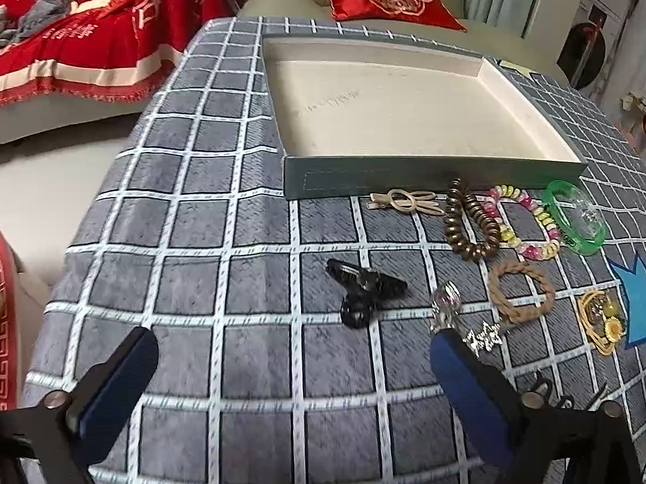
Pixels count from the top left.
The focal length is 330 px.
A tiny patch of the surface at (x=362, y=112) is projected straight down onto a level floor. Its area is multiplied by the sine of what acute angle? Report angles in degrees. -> About 89 deg
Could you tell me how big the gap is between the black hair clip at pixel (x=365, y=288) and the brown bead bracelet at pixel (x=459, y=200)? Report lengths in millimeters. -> About 47 millimetres
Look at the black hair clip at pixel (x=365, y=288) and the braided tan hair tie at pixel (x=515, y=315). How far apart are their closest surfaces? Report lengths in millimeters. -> About 55 millimetres
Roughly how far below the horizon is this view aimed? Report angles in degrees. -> About 55 deg
